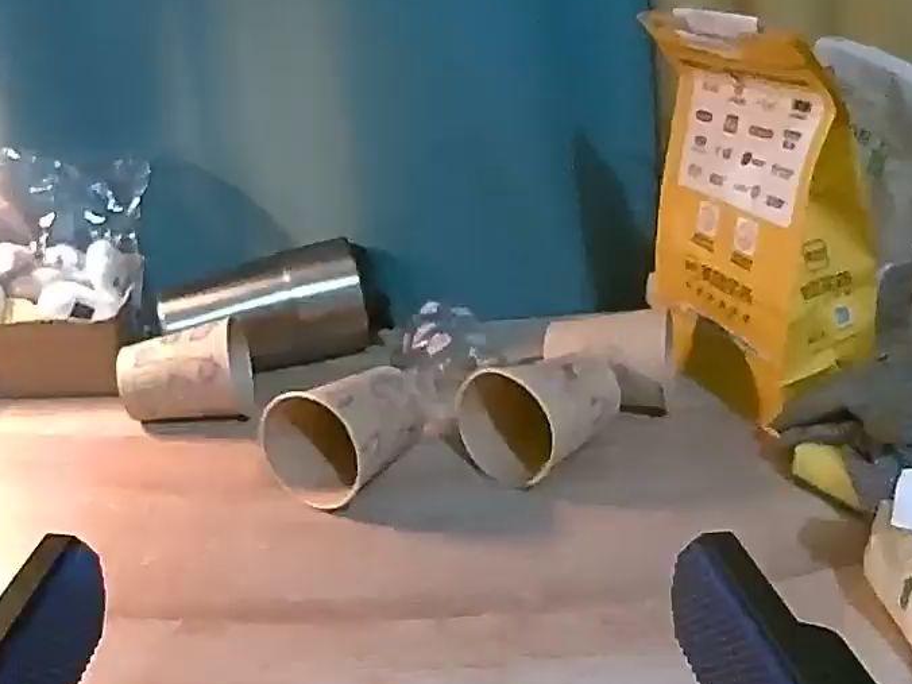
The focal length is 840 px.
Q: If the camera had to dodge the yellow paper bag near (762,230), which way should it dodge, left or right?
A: left
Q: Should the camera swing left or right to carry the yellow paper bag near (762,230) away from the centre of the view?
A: left
